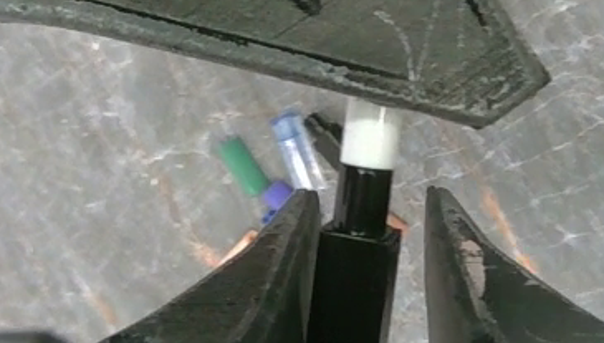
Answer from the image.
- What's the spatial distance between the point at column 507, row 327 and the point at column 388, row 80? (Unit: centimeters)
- ~4.3 cm
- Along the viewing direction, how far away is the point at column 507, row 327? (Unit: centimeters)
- ~7.8 cm
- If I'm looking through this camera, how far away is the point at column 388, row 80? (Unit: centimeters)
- ~10.6 cm
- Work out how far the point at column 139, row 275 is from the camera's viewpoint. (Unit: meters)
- ~0.442 m
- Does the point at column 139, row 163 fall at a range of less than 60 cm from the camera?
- Yes
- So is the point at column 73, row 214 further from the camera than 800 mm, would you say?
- No
